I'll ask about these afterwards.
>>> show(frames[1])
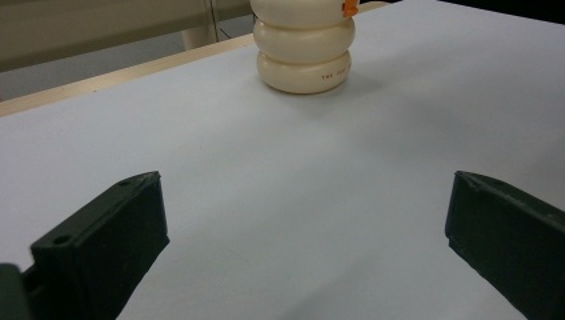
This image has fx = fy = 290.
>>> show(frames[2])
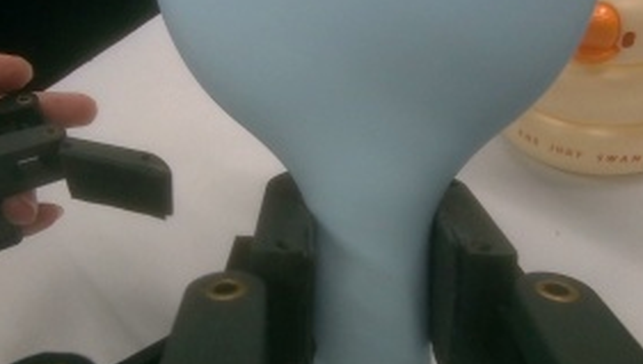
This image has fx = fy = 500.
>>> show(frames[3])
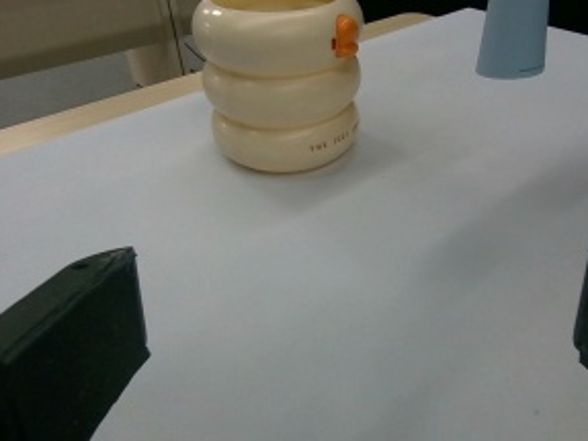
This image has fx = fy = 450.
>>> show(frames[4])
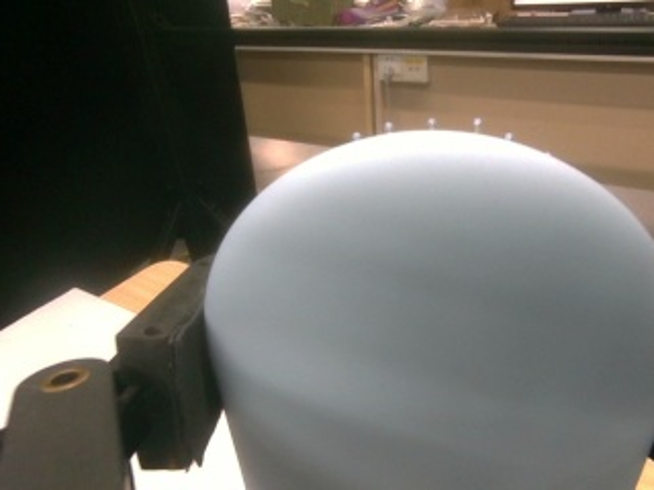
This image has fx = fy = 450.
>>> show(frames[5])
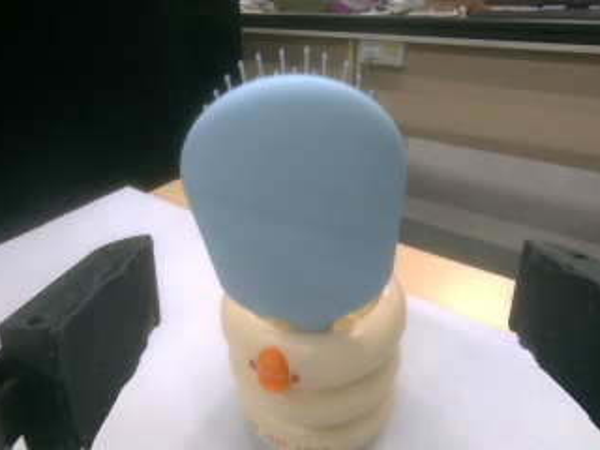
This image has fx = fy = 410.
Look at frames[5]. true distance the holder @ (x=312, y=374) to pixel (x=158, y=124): 1454 mm
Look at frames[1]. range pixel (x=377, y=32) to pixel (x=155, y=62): 337 mm
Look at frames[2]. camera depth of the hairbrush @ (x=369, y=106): 75 mm
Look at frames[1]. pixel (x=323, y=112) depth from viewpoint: 281 mm
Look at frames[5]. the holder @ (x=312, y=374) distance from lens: 193 mm
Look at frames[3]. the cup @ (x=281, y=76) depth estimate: 258 mm
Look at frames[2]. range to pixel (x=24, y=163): 165 mm
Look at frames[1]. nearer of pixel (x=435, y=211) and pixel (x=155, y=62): pixel (x=435, y=211)
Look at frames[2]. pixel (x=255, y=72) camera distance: 75 mm
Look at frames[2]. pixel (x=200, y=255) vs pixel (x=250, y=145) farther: pixel (x=250, y=145)
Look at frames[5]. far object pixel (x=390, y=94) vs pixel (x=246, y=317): pixel (x=390, y=94)
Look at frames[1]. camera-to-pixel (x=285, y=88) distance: 299 mm
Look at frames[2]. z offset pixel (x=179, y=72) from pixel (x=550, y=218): 171 mm
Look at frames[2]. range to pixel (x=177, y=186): 313 mm
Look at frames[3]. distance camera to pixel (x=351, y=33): 248 mm
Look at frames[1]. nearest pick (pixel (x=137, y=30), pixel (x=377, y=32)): pixel (x=377, y=32)
